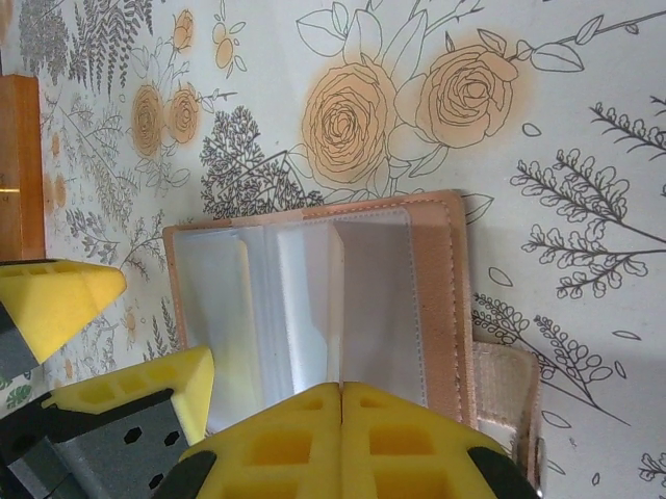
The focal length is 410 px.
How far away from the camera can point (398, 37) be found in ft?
0.388

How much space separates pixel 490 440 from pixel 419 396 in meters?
0.053

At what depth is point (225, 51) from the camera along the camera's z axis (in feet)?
0.569

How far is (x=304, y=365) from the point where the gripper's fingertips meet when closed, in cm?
5.8

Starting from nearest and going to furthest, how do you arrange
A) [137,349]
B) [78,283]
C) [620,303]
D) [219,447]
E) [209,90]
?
[219,447]
[620,303]
[209,90]
[78,283]
[137,349]

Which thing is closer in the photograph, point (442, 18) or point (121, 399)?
point (442, 18)

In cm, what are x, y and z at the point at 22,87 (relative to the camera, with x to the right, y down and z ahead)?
(-27.7, -14.3, 35.5)

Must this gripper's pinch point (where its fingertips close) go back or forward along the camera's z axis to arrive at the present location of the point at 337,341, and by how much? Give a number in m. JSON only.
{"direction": "forward", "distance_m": 0.046}

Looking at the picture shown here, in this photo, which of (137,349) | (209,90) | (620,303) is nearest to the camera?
(620,303)

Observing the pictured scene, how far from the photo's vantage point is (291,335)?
0.496ft

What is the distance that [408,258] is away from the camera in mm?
116

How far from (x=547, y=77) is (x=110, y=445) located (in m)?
0.164

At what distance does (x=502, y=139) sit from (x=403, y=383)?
73 mm

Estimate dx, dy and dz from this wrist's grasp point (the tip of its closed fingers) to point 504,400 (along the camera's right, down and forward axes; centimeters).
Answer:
(4.2, 0.3, 1.1)

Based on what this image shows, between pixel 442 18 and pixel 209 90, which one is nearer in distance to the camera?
pixel 442 18

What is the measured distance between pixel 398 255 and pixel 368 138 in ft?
0.126

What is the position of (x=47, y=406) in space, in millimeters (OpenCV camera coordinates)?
(-93, 51, 130)

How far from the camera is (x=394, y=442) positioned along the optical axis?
0.237 feet

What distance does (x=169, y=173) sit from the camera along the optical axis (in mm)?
216

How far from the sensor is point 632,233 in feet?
0.280

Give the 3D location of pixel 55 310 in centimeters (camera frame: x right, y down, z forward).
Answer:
(-15.3, 3.3, 21.9)

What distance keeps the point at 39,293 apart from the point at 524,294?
23.1cm

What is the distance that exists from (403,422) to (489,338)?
47 millimetres

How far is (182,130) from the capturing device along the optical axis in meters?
0.203

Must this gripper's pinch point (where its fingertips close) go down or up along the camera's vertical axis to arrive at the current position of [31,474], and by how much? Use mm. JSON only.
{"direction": "down", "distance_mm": 30}

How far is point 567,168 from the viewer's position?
0.303 feet

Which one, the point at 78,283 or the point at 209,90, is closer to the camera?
the point at 209,90
